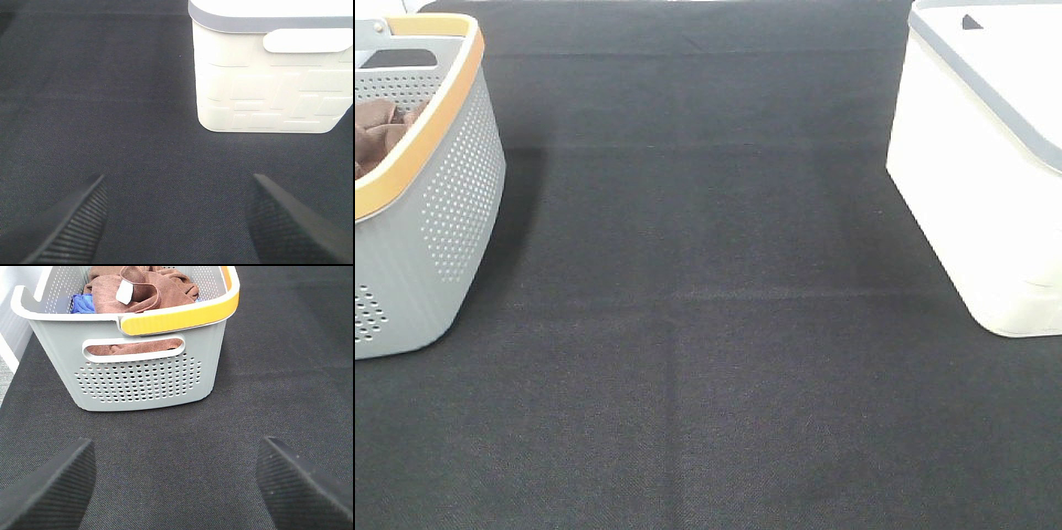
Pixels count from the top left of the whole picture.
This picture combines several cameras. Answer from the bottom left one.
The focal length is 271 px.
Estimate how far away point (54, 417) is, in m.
0.425
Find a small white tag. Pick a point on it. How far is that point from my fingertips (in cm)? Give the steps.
Where the fingertips would meet: at (175, 457), depth ≈ 12.1 cm
Small white tag: at (124, 291), depth ≈ 45.0 cm
Ahead = object depth − fingertip depth = 45.0 − 12.1 = 32.9 cm
Right of the fingertips ≈ -8.4 cm
Down from the fingertips ≈ -18.7 cm
Straight-line distance = √(ahead² + right² + down²) = √(32.9² + (-8.4)² + (-18.7)²) = 38.8 cm
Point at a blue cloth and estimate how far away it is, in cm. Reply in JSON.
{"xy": [84, 304], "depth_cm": 49.2}
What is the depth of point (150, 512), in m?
0.331
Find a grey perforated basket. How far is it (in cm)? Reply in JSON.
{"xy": [143, 376], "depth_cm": 36.3}
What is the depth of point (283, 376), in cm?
47.1
